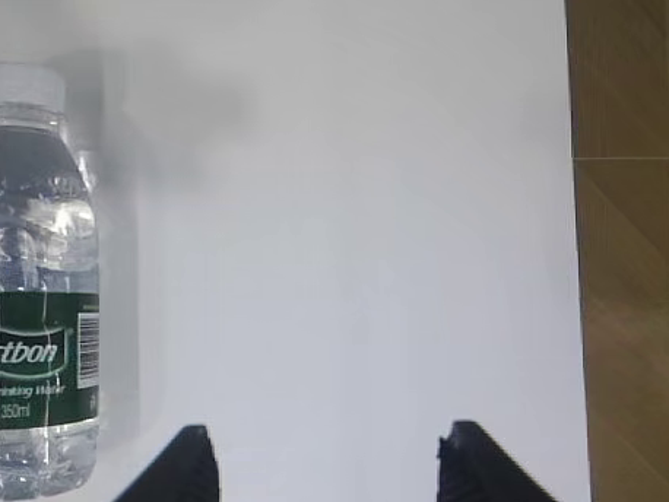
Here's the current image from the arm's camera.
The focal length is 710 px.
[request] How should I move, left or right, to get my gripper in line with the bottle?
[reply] Left.
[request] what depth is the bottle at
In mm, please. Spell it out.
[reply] Two hundred eighty-two millimetres.
